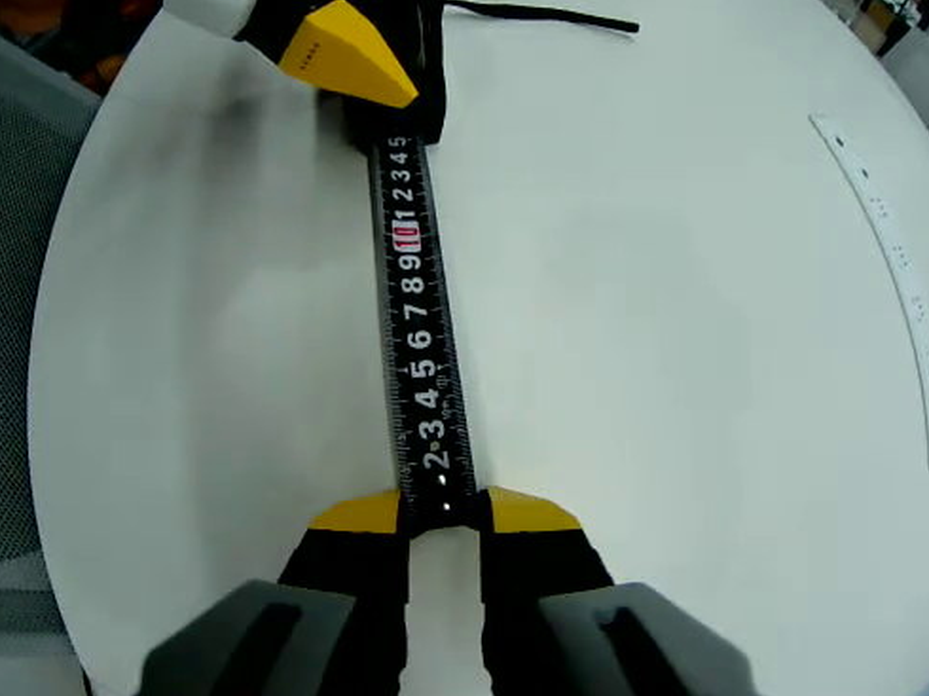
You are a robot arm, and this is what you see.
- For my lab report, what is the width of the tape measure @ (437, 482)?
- 2.2 centimeters
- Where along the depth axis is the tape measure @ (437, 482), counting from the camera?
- 10.9 centimeters
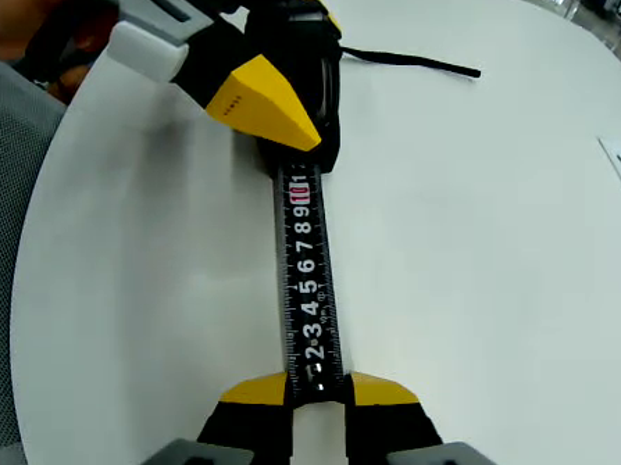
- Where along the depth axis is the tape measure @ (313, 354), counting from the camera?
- 11.3 centimeters
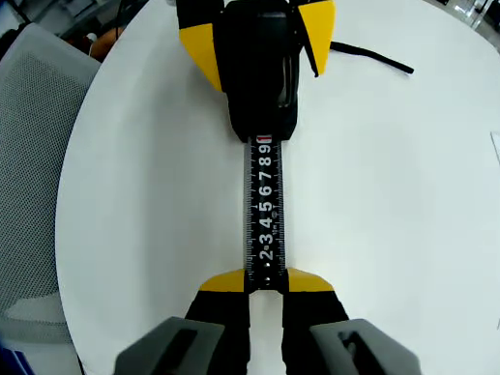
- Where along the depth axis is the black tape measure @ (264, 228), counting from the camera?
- 12.0 centimeters
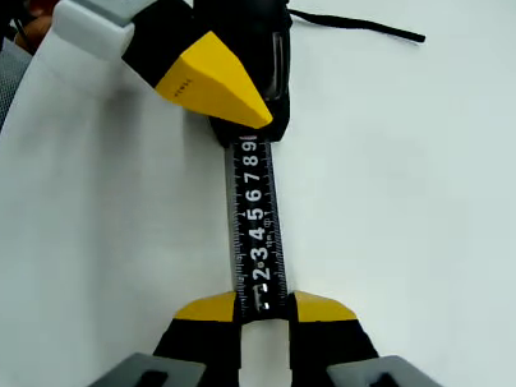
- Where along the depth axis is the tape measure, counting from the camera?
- 11.0 centimeters
